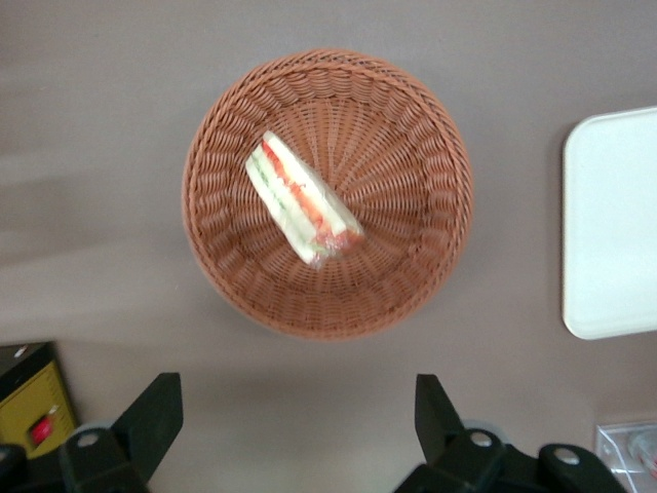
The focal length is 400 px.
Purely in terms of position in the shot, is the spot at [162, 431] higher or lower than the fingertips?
Lower

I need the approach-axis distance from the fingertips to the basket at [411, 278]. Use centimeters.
27.7cm

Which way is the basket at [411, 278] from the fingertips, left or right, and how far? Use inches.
Right: 4.0in

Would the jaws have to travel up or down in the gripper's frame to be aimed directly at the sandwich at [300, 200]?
Up

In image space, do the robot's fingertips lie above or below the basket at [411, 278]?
Below

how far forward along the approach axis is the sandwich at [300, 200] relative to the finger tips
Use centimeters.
20.1cm

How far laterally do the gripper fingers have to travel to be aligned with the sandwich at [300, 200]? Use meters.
Left: 0.014m

